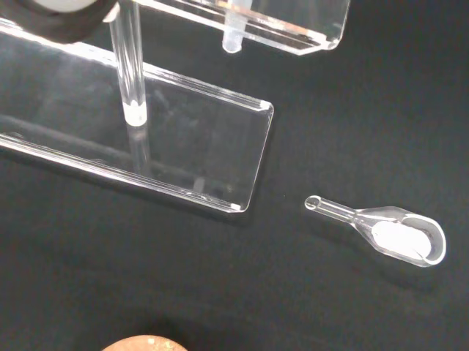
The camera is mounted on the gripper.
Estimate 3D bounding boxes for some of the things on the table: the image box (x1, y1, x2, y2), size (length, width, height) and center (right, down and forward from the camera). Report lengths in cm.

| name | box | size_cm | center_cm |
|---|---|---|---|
| clear plastic scoop | [305, 196, 446, 267] | [10.4, 3.2, 2.4] | [10.4, 3.8, 32.9] |

